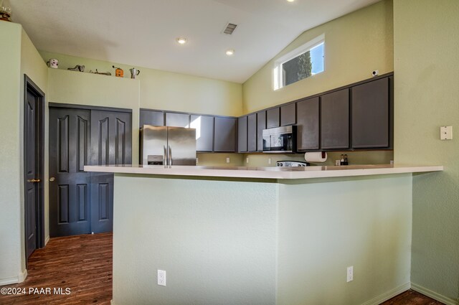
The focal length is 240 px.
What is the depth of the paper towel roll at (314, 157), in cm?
352.7
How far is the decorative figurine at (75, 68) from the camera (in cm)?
387.4
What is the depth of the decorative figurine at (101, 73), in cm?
406.6
